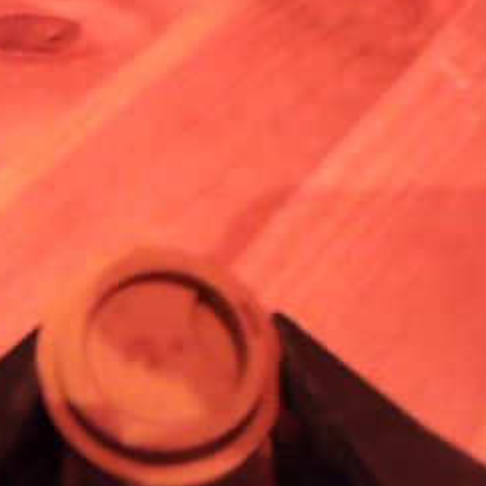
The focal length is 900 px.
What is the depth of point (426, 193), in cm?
17.0
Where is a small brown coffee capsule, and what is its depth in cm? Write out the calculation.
Pixel: (155, 348)
Edges: (109, 265), (216, 479)
Span in the image = √((216 − 109)² + (479 − 265)²) = 239 px
Real span ≈ 2.8 cm
Distance = focal length × real span / span in the image = 900 × 2.8 / 239 = 10.5 cm
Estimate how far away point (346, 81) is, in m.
0.190
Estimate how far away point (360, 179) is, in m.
0.172
